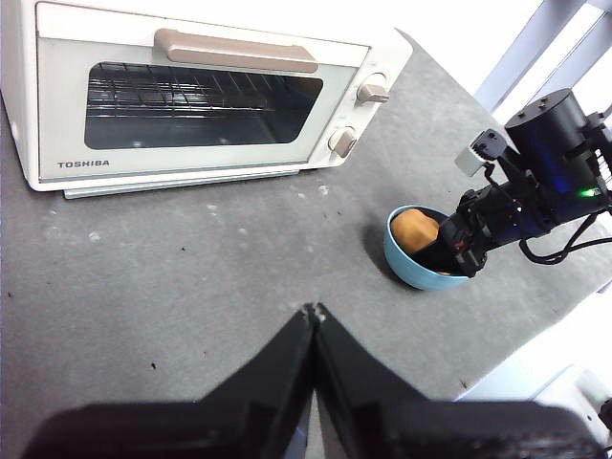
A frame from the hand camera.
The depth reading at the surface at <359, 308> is 48.0 centimetres.
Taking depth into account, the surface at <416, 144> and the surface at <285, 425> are 74.7 centimetres apart.
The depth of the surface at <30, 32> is 27.4 centimetres.
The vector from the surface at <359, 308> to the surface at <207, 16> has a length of 31.8 centimetres.
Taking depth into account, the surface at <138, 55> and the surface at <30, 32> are 7.1 centimetres apart.
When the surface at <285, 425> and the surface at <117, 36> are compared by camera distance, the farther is the surface at <117, 36>.
